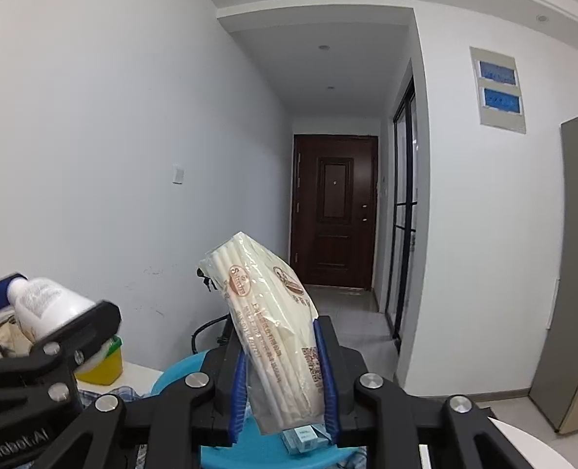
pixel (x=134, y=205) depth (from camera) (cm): 110.3
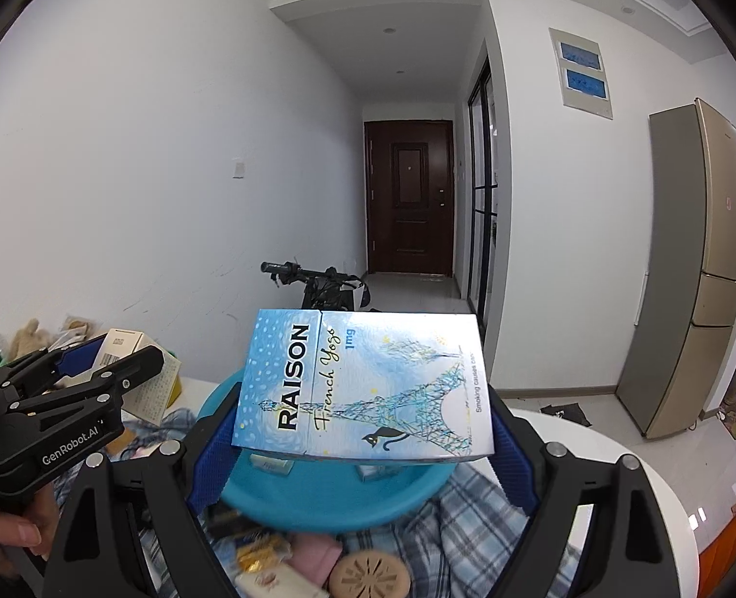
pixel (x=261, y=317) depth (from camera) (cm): 11.1
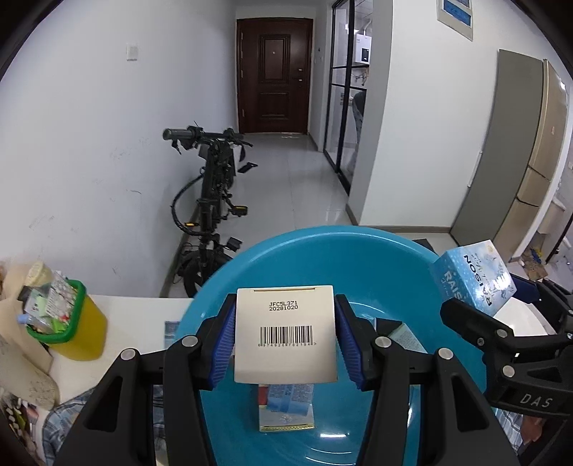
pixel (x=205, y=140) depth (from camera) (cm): 60.1
